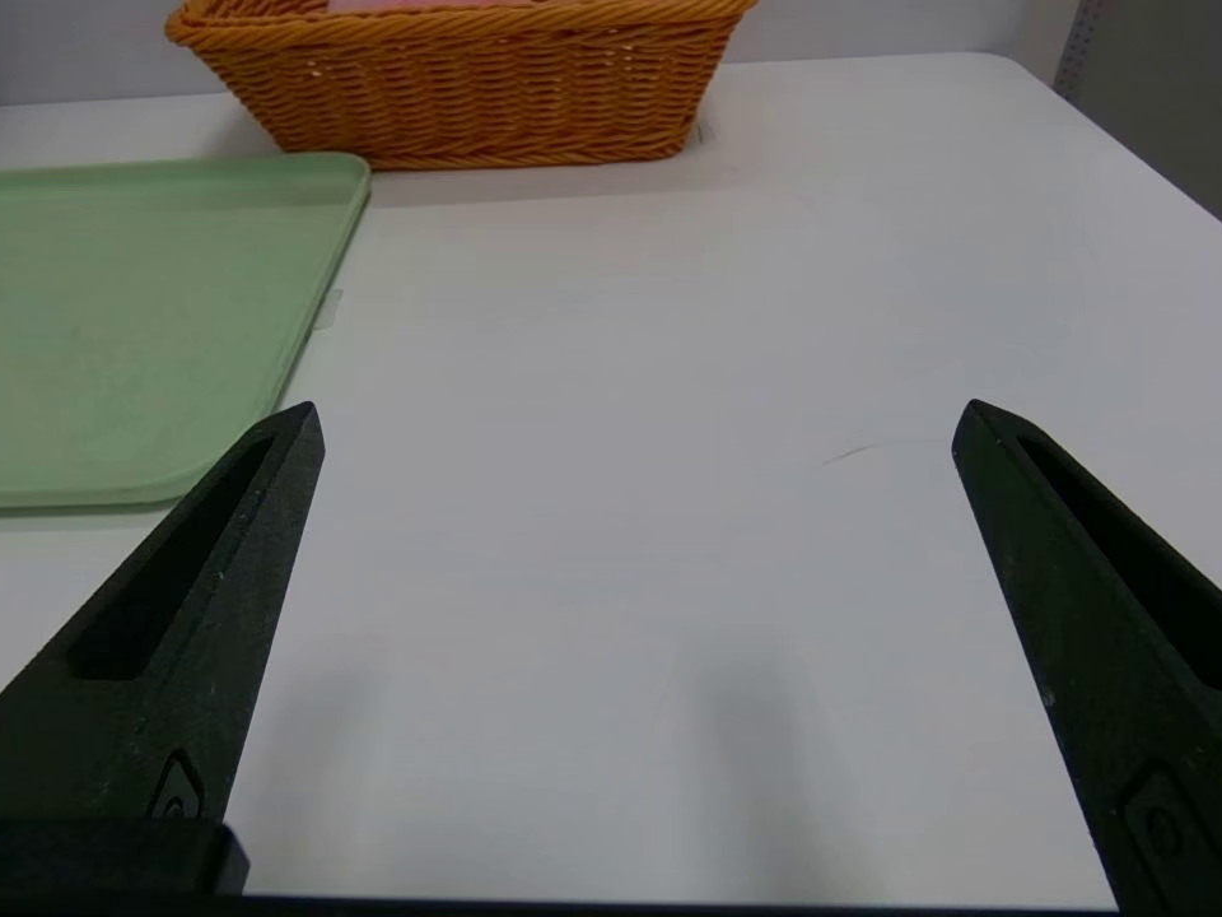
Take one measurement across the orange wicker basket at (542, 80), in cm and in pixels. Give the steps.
True size ~ 24.4 cm
Opposite edges: (227, 84), (705, 84)
Size in the image = 705 - 227 = 478 px
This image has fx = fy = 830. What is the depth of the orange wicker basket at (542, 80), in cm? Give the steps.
Distance from the camera = focal length * true size / size in the image = 830 * 24.4 / 478 = 42.4 cm
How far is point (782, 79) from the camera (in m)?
0.546
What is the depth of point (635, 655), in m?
0.215
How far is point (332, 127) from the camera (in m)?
0.443
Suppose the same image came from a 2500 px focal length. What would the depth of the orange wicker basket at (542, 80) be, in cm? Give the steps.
Distance from the camera = focal length * true size / size in the image = 2500 * 24.4 / 478 = 127.6 cm
